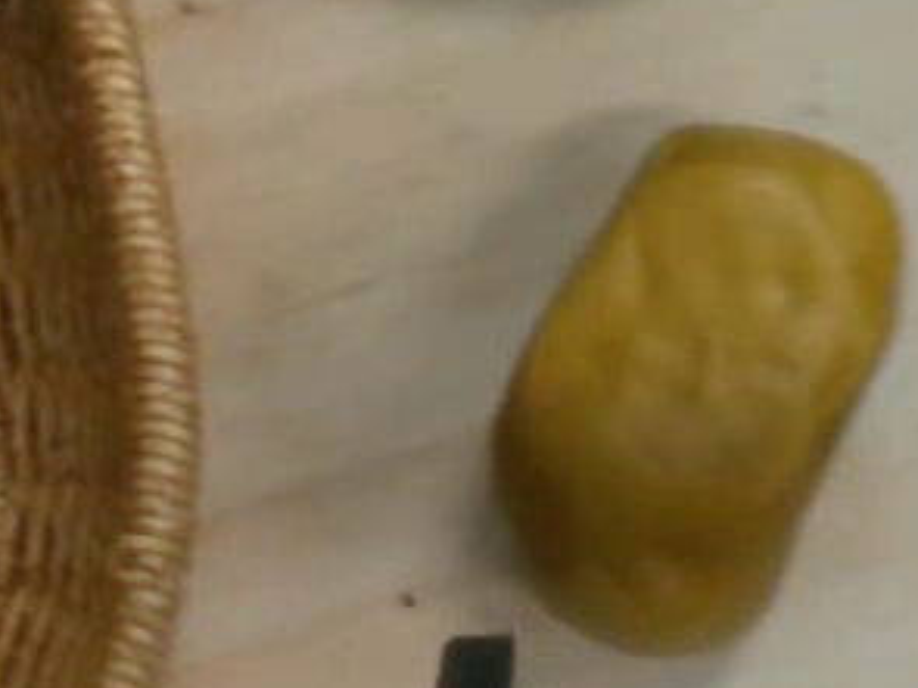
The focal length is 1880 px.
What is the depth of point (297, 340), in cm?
34.6
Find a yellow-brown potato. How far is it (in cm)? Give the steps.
Location: (689, 381)
Edges: (579, 624), (801, 137)
Size in pixels = sqrt((801 - 579)**2 + (624 - 137)**2) = 535 px
Physical size ~ 8.8 cm
Depth = focal length * physical size / size in pixels = 1880 * 8.8 / 535 = 30.9 cm
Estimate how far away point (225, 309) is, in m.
0.348
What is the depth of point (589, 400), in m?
0.297
